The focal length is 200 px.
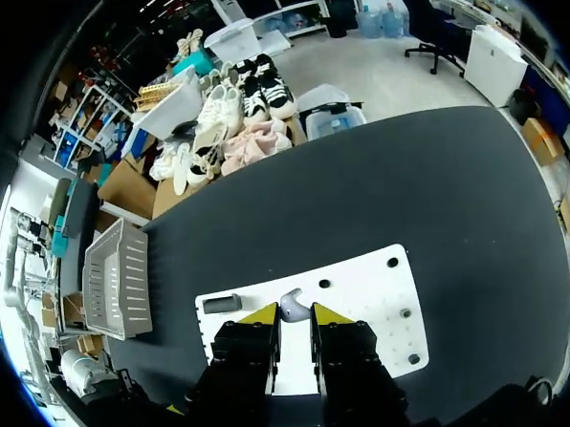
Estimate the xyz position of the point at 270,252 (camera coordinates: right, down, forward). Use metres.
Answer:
(-0.020, 0.052, 0.263)

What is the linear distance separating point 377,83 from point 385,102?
0.917 ft

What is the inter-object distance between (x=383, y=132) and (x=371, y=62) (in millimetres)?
1903

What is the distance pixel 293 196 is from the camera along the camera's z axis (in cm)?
28.0

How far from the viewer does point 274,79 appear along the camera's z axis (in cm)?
65.8

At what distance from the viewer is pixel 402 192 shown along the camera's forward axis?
0.228 metres

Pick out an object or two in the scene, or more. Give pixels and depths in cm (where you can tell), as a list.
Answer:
- board [373,288]: 19.6 cm
- small pale earbud [294,305]

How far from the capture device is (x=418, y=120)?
25.2 centimetres

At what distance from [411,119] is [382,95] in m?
1.353

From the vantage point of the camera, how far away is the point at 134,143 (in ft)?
4.837

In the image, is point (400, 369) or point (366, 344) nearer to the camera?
point (366, 344)

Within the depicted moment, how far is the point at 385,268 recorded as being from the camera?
0.653 feet

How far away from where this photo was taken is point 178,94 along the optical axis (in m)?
0.751

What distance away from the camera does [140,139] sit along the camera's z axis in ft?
5.039

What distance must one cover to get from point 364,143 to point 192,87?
97.2 cm

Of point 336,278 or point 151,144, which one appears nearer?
point 336,278

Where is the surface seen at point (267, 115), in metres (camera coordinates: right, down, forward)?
(-0.069, -0.369, 0.690)

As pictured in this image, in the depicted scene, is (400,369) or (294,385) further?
(294,385)
